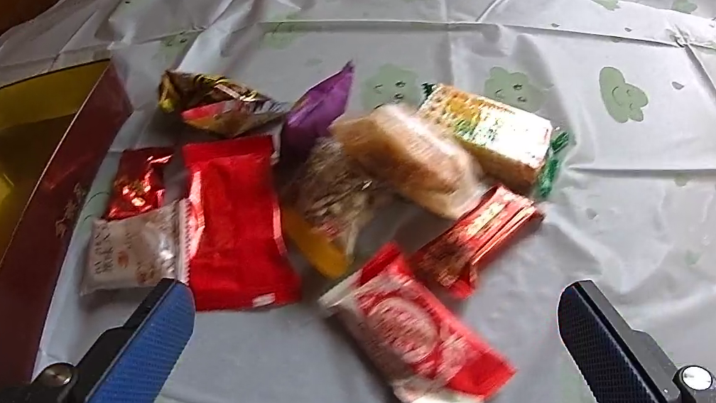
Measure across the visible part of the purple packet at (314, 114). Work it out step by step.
Physical span ≈ 6.8 cm
Edge pixels: (282, 152), (354, 69)
Span in the image = √((354 - 282)² + (152 - 69)²) = 110 px
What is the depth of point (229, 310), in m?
0.213
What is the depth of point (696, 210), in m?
0.233
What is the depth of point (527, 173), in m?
0.255
